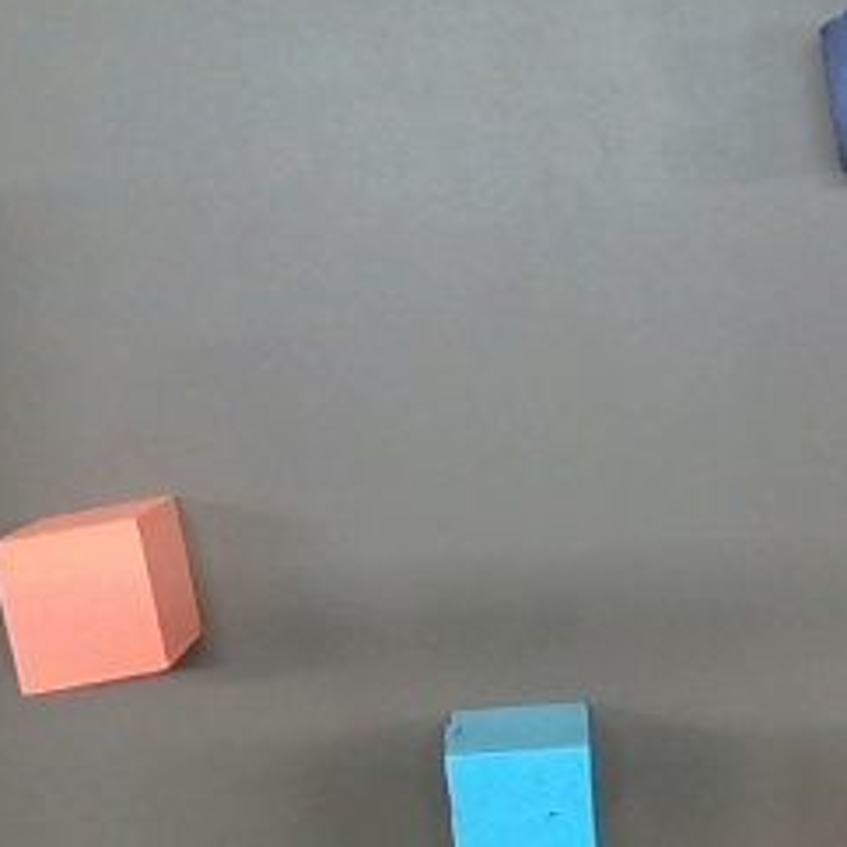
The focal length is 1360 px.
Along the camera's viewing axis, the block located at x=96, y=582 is 52.8 cm out.
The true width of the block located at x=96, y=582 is 7.5 cm.
